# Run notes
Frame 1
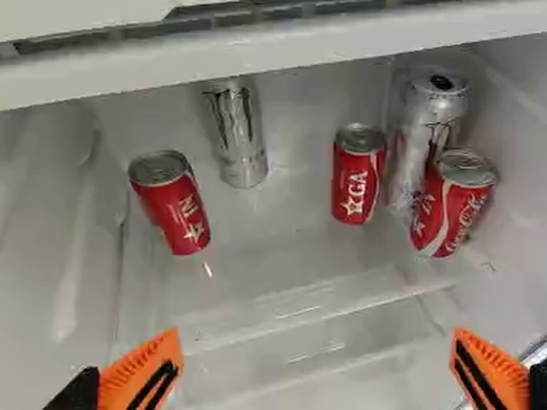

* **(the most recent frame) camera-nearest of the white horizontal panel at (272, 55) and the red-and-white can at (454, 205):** The white horizontal panel
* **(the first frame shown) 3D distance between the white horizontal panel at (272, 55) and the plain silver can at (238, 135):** 25.1 cm
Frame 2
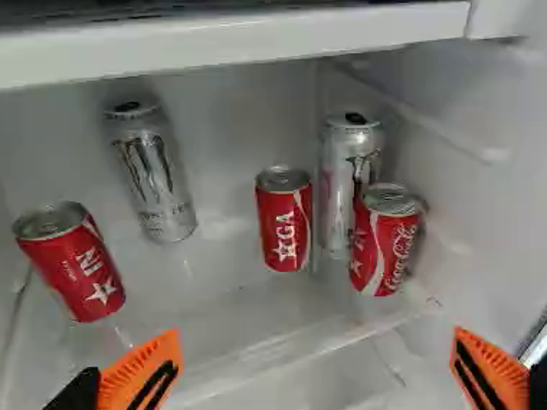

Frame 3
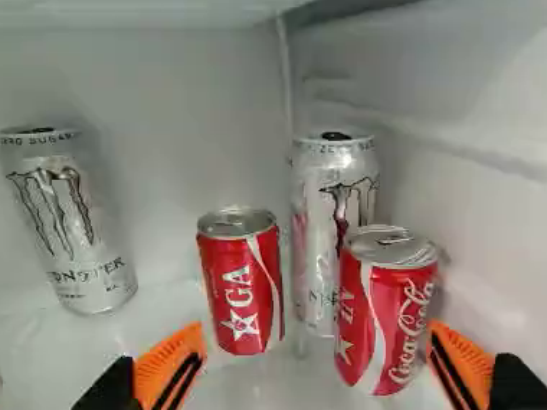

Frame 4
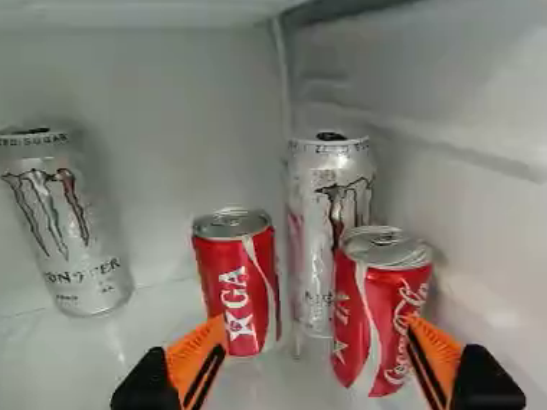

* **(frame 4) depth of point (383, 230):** 21.1 cm
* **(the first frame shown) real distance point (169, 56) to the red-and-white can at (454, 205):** 26.4 cm
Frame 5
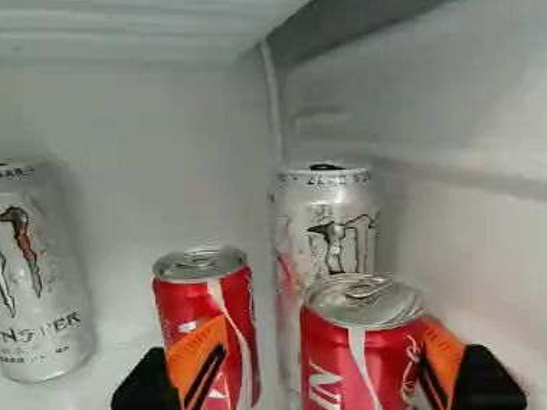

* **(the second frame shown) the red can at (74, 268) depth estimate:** 30.2 cm
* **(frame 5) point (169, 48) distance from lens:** 25.2 cm
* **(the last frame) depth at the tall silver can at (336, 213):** 17.6 cm
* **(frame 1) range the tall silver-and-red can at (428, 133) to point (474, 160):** 5.1 cm
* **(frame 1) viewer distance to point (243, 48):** 16.7 cm
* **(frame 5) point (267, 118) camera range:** 34.3 cm
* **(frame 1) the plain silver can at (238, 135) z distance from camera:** 42.0 cm
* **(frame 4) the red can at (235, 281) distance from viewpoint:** 22.9 cm
